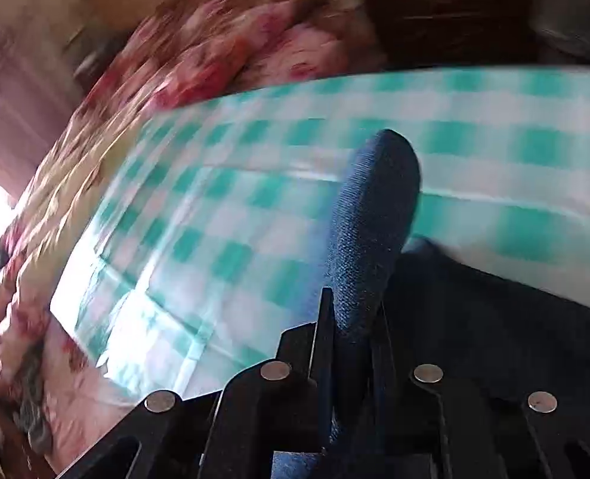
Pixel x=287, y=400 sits 7.8 centimeters from the camera.
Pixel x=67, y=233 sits 91.1 centimeters from the camera.
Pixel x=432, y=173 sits 39.5 centimeters from the camera.
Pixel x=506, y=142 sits 36.1 centimeters from the camera.
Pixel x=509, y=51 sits 85.6 centimeters from the camera.
